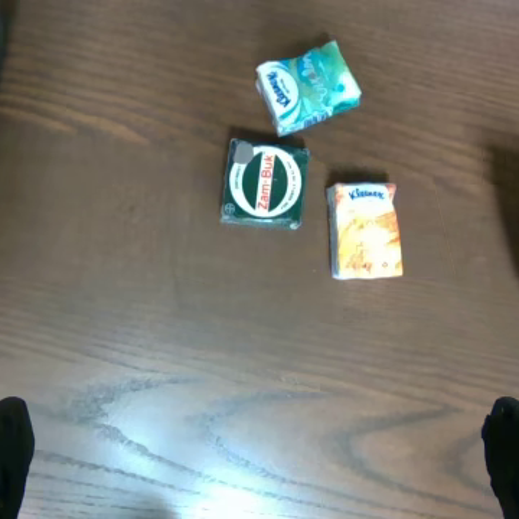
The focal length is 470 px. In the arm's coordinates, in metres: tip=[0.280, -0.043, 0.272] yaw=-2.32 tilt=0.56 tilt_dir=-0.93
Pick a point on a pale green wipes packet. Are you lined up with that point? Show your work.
Pale green wipes packet: at (306, 85)
Going straight down, the gripper lands at: (212, 335)
Offset right in the picture: about 0.066 m
Offset up in the picture: about 0.191 m
Picture right, in the arm's axes = (cos(yaw), sin(yaw)) = (cos(-2.32), sin(-2.32)) = (-0.681, -0.732)
Picture up, in the arm's axes = (-sin(yaw), cos(yaw)) = (0.732, -0.681)
Move = offset right * picture right + offset up * picture up = 0.066 * (-0.681, -0.732) + 0.191 * (0.732, -0.681) = (0.095, -0.178) m
Goal = tip + move = (0.280, -0.043) + (0.095, -0.178) = (0.375, -0.221) m
Length of the move = sqrt(0.095^2 + (-0.178)^2) = 0.202 m
Lined up (within 0.02 m)? 0.202 >= 0.02, so no
